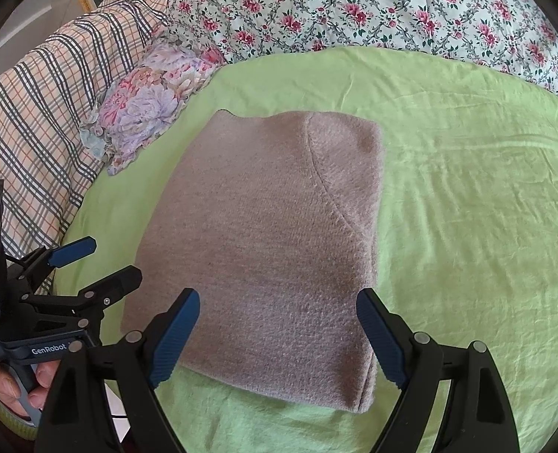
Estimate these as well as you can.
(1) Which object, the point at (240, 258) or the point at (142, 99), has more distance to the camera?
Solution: Looks like the point at (142, 99).
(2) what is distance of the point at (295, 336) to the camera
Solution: Maybe 13.5 centimeters.
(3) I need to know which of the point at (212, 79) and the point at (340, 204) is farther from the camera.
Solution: the point at (212, 79)
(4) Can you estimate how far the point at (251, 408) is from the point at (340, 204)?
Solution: About 17.1 centimeters, straight-line.
